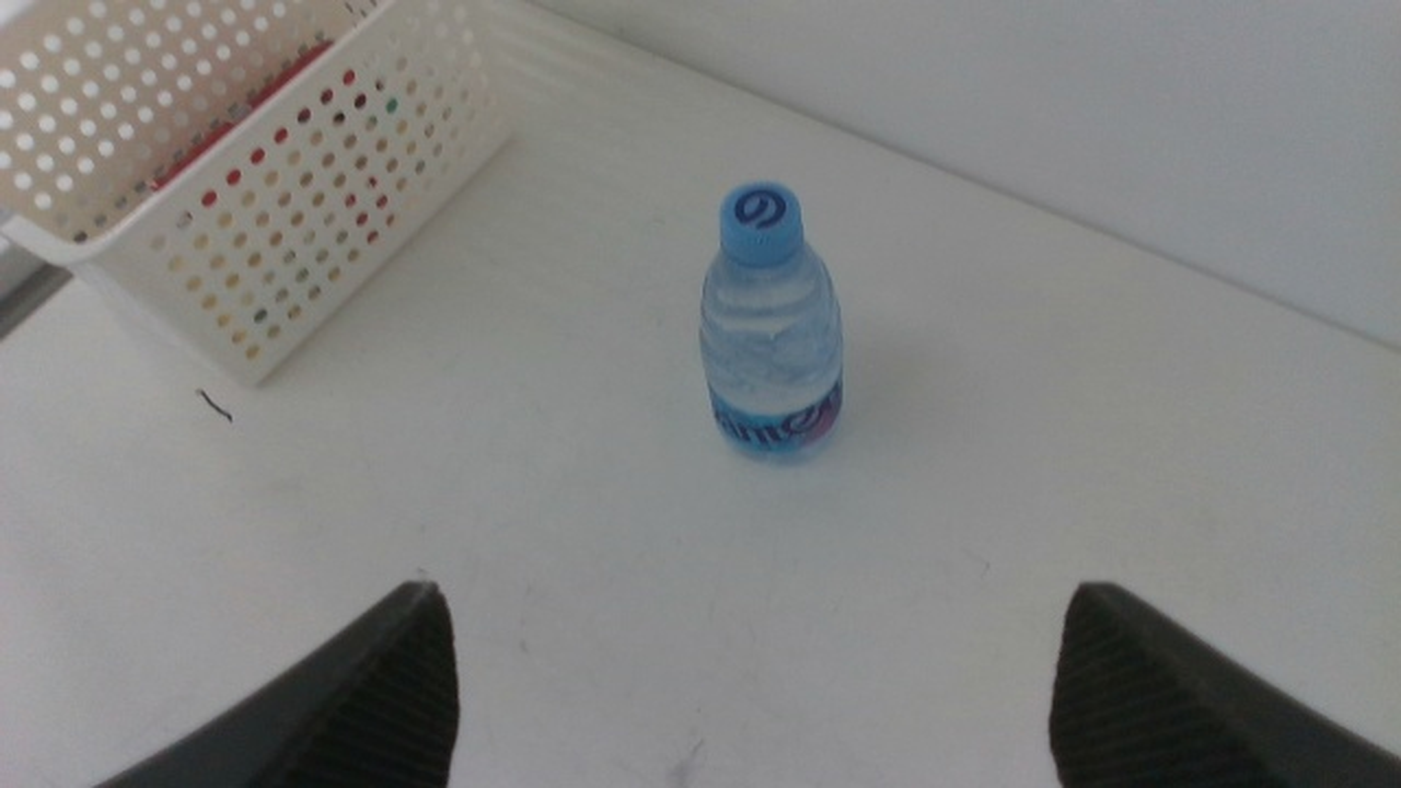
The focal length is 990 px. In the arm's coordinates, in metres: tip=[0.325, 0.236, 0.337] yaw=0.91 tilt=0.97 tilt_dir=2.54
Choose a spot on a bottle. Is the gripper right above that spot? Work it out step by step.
Bottle: pixel (771, 314)
Where the gripper would land: below the picture
Gap right in the picture ~ 0.006 m
Gap up in the picture ~ 0.217 m
Picture right, in the arm's axes = (cos(yaw), sin(yaw)) = (cos(0.91), sin(0.91)) = (0.614, 0.790)
Picture up, in the arm's axes = (-sin(yaw), cos(yaw)) = (-0.790, 0.614)
Move = gap right * picture right + gap up * picture up = 0.006 * (0.614, 0.790) + 0.217 * (-0.790, 0.614) = (-0.168, 0.138) m
Target = tip + move = (0.325, 0.236) + (-0.168, 0.138) = (0.157, 0.374) m
Distance to move = sqrt((-0.168)**2 + 0.138**2) = 0.217 m
Lined up (within 0.02 m)? 0.217 >= 0.02, so no
